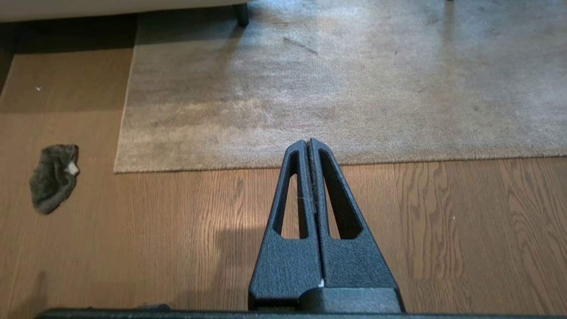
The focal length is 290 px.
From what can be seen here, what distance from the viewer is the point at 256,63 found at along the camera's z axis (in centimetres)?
81.7

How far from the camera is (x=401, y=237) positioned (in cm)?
65.3

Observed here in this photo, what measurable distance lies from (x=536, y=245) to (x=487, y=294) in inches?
6.61

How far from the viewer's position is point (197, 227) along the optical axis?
702 mm

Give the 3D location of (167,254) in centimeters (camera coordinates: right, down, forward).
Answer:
(-28.4, 22.2, 68.9)

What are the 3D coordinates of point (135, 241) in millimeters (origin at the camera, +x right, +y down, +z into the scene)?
(-370, 195, 704)

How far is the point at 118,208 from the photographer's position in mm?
731

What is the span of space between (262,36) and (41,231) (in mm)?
794

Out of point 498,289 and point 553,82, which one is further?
point 553,82

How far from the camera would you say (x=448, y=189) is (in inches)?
26.87

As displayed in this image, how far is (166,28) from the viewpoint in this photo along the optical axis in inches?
34.43

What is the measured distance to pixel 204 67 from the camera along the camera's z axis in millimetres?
824

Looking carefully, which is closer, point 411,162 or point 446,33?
point 411,162

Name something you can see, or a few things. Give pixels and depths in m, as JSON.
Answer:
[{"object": "cloth", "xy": [53, 176], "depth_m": 0.740}]

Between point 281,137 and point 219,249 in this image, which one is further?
point 281,137

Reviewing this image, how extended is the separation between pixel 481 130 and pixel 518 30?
0.338m

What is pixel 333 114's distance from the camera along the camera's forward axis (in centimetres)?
75.2

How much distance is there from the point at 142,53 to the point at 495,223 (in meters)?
1.051
